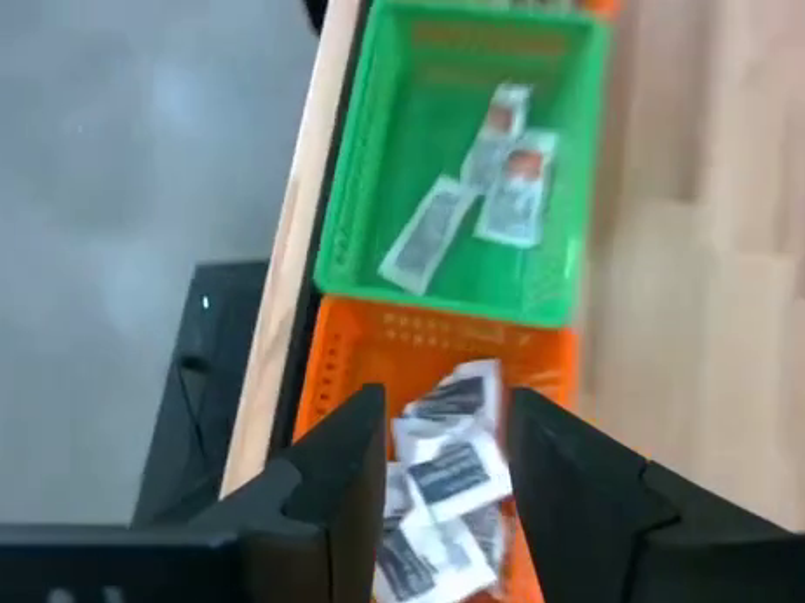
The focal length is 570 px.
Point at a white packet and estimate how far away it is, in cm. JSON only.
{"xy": [511, 220], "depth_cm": 30.4}
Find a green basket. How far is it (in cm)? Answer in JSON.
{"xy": [445, 51], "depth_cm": 29.8}
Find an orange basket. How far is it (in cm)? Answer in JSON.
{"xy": [391, 345], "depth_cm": 30.1}
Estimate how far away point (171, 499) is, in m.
0.643
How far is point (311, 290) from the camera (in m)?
0.309
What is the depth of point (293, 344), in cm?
30.3
